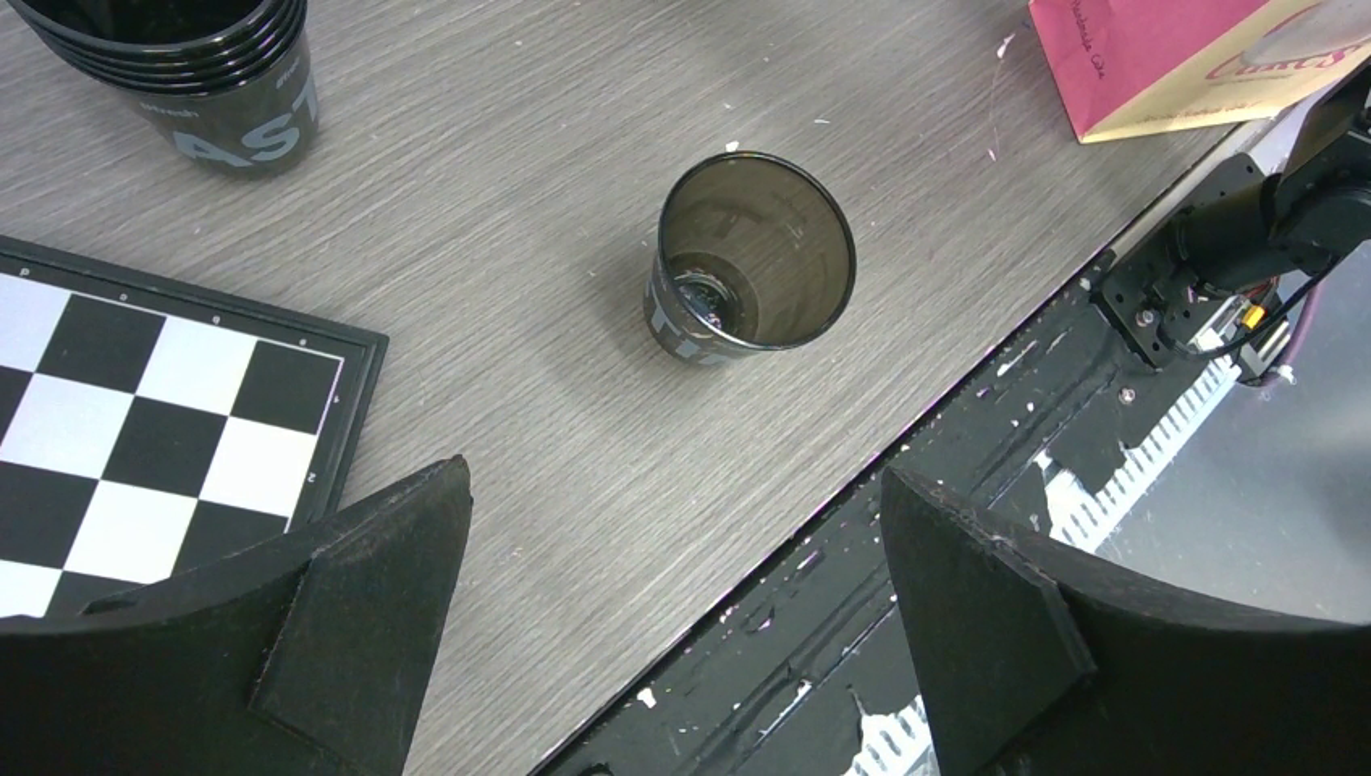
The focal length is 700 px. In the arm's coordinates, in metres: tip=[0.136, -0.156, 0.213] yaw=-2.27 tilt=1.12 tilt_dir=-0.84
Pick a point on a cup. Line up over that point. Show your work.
Cup: at (754, 265)
Spot straight below the gripper: (564, 517)
Offset right in the picture: about 0.088 m
Offset up in the picture: about 0.127 m
Picture right, in the arm's axes = (cos(yaw), sin(yaw)) = (cos(-2.27), sin(-2.27)) = (-0.644, -0.765)
Picture up, in the arm's axes = (-sin(yaw), cos(yaw)) = (0.765, -0.644)
Move = offset right * picture right + offset up * picture up = 0.088 * (-0.644, -0.765) + 0.127 * (0.765, -0.644) = (0.040, -0.149) m
New position = tip + move = (0.136, -0.156) + (0.040, -0.149) = (0.176, -0.305) m
Distance to move = sqrt(0.040^2 + (-0.149)^2) = 0.154 m
Lined up to begin with (within 0.02 m)? 0.154 >= 0.02, so no
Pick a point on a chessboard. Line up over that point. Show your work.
Chessboard: at (188, 392)
Spot straight below the gripper: (564, 517)
Offset right in the picture: about -0.161 m
Offset up in the picture: about 0.048 m
Picture right, in the arm's axes = (cos(yaw), sin(yaw)) = (cos(-2.27), sin(-2.27)) = (-0.644, -0.765)
Picture up, in the arm's axes = (-sin(yaw), cos(yaw)) = (0.765, -0.644)
Move = offset right * picture right + offset up * picture up = -0.161 * (-0.644, -0.765) + 0.048 * (0.765, -0.644) = (0.140, 0.092) m
New position = tip + move = (0.136, -0.156) + (0.140, 0.092) = (0.276, -0.064) m
Distance to move = sqrt(0.140^2 + 0.092^2) = 0.168 m
Lined up to begin with (within 0.02 m)? 0.168 >= 0.02, so no
